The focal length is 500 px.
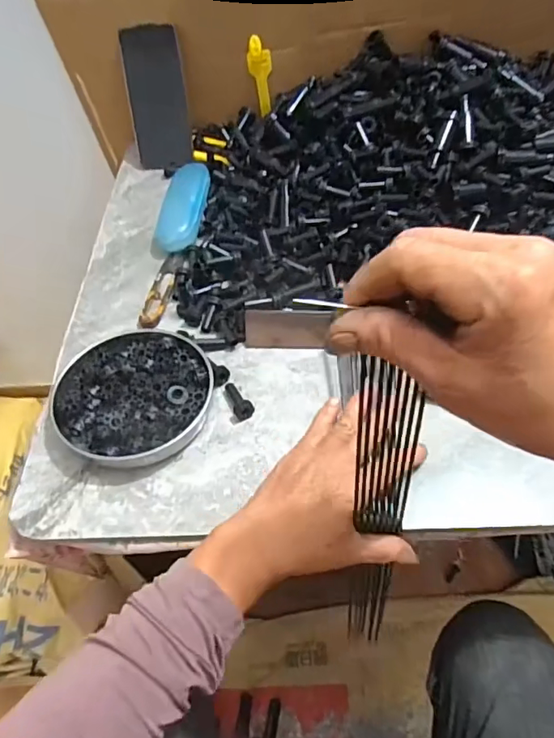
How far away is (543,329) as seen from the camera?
169 mm

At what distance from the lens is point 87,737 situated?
0.829ft

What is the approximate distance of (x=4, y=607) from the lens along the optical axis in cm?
88.1

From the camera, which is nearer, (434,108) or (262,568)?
(262,568)

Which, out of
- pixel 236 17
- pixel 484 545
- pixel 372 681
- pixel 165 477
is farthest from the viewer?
pixel 484 545

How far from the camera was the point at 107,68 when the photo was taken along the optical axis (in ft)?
2.417

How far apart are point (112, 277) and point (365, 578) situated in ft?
2.738

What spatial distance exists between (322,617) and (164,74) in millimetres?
1017

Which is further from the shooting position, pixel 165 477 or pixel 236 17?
pixel 236 17

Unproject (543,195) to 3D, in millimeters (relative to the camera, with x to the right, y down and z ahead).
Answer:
(295, -193, 551)

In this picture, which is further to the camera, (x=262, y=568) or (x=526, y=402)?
(x=262, y=568)

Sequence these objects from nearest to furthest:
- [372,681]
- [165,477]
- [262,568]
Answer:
[262,568] < [165,477] < [372,681]

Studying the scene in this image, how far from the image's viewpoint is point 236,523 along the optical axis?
347 mm

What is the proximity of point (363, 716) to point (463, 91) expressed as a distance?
1072 millimetres

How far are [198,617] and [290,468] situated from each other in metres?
0.123

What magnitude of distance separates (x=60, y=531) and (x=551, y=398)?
0.369 meters

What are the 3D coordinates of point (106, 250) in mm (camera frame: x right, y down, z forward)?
(-211, -147, 613)

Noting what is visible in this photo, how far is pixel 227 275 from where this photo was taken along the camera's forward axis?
559mm

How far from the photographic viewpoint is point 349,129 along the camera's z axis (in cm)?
60.0

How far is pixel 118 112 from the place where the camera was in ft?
2.549

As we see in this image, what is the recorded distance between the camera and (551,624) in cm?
101.9

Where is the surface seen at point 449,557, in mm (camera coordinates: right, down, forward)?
(386, 423, 1115)

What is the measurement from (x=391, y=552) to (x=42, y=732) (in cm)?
24.2
